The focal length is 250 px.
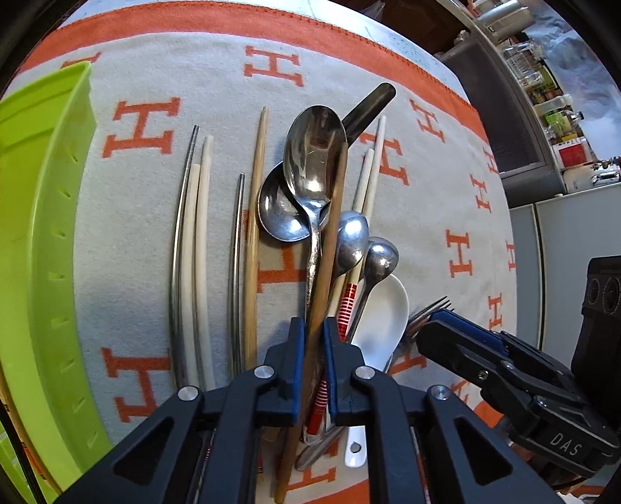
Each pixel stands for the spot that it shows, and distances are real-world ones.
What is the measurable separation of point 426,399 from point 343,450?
117 mm

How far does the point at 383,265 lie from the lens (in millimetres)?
147

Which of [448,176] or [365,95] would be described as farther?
[448,176]

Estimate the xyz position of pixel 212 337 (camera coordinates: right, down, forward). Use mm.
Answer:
(-50, 43, 112)

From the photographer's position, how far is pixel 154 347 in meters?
0.098

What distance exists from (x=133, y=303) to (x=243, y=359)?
6.5 cm

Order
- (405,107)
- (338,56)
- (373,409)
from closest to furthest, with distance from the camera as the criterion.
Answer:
(373,409) < (338,56) < (405,107)

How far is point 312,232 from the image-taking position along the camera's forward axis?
13.3 cm

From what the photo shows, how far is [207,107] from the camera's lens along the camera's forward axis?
0.125m

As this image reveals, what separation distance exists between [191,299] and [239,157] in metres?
0.083

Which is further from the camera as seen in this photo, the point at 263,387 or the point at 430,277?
the point at 430,277

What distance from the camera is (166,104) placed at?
0.114 m

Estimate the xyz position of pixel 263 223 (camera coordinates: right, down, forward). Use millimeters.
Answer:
(-24, -14, 122)

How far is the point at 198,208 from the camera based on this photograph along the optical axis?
0.381 feet

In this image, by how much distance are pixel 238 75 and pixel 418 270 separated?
199 millimetres

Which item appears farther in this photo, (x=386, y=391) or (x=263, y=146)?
(x=263, y=146)

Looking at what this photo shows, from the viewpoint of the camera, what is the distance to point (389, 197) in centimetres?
17.4

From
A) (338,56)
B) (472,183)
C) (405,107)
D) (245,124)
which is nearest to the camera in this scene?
(245,124)

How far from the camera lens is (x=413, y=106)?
215 mm

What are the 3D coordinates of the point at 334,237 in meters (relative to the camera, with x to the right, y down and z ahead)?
(0.013, -0.008, 0.129)

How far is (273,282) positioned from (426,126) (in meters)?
0.227

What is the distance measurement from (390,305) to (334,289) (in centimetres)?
4.0

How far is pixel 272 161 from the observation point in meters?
0.139
